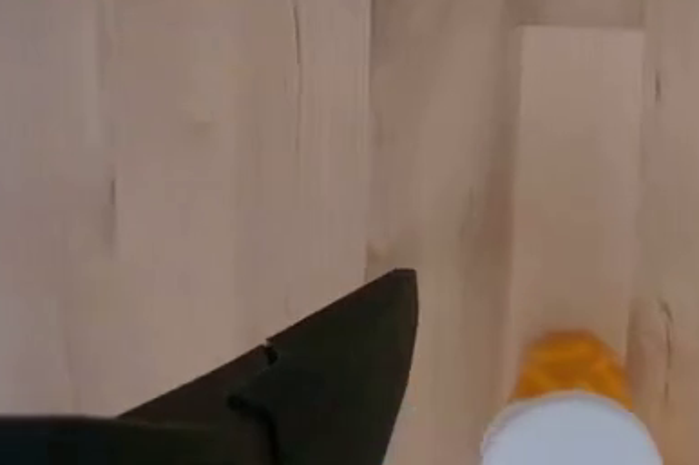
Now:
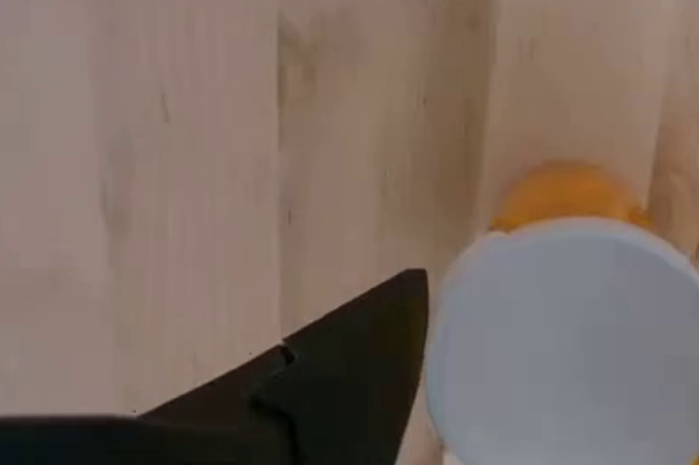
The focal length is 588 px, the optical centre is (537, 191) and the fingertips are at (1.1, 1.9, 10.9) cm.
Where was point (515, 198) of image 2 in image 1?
[528, 359]
